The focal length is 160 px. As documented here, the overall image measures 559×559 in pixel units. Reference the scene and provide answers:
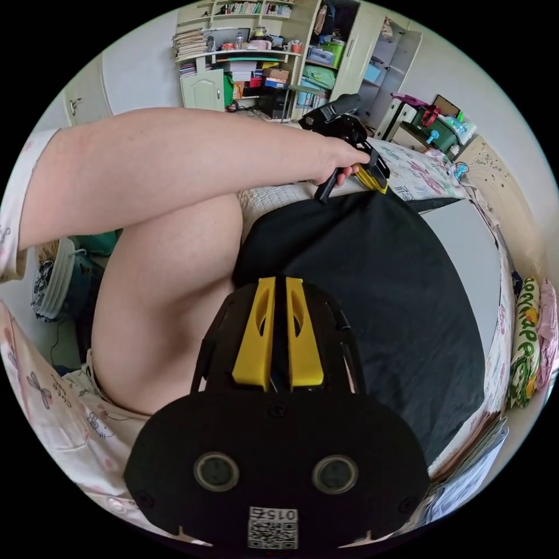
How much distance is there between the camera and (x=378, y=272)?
0.223m

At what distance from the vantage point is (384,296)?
216 mm

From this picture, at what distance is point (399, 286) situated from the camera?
0.220 metres

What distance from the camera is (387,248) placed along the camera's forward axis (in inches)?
9.27

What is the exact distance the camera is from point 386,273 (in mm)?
223

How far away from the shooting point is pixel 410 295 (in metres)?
0.217

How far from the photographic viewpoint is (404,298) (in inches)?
8.52

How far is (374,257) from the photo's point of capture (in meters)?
0.229

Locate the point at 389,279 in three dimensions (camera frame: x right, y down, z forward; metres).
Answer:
(0.185, -0.011, 0.221)

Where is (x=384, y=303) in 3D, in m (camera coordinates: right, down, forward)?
(0.167, 0.026, 0.213)

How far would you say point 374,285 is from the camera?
0.217 metres
